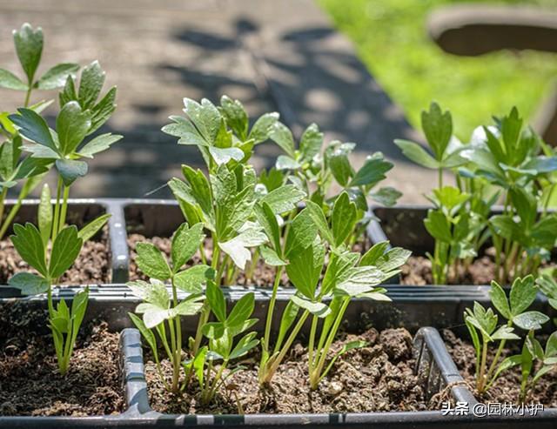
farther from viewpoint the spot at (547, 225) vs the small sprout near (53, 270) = spot at (547, 225)
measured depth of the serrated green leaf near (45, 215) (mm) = 680
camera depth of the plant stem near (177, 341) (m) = 0.612
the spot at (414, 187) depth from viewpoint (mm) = 897
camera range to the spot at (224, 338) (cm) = 59.3
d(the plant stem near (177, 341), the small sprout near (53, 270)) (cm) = 6.0
